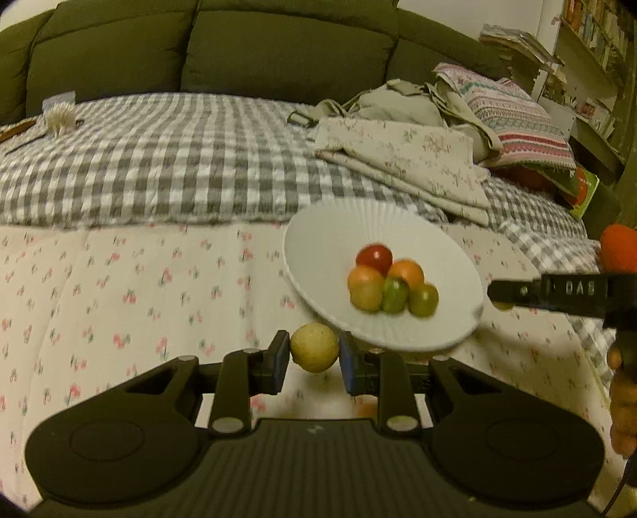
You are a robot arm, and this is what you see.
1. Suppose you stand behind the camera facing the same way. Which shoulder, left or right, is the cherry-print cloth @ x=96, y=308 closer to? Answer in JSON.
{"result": "left"}
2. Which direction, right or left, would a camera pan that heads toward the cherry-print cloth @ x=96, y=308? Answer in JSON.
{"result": "left"}
